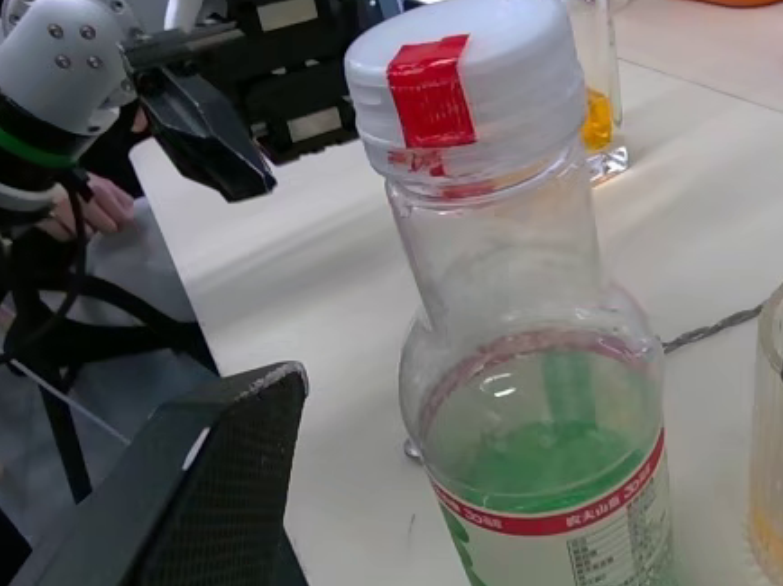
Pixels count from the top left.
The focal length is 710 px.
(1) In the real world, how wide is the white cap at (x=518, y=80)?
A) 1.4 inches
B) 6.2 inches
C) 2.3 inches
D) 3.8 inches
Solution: A)
